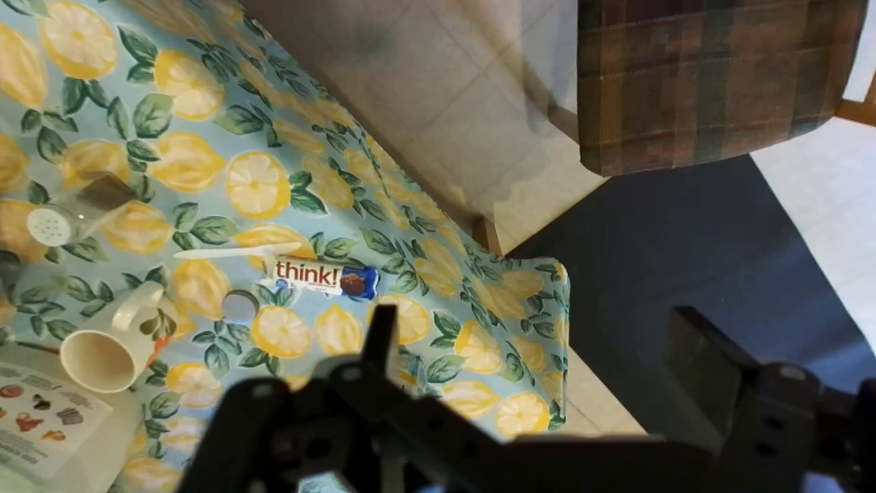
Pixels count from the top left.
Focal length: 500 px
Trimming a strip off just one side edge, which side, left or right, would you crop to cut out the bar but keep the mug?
right

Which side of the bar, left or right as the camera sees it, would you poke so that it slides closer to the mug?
right

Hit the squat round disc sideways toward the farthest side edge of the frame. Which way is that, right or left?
right

